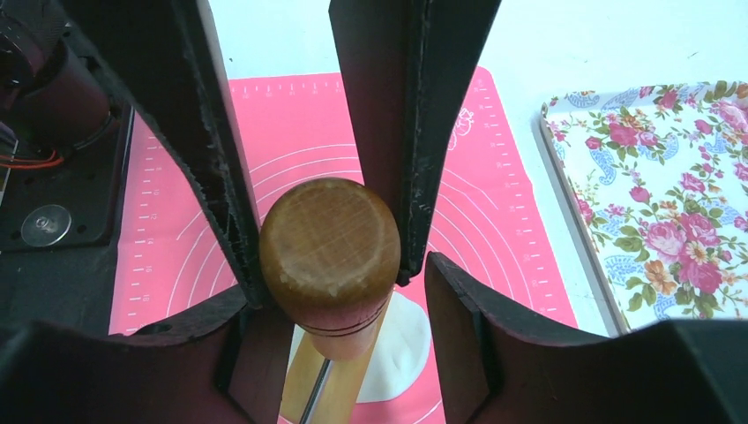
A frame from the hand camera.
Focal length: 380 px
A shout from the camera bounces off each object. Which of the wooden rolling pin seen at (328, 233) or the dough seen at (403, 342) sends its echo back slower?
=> The dough
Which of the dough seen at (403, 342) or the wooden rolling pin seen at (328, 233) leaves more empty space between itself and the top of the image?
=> The dough
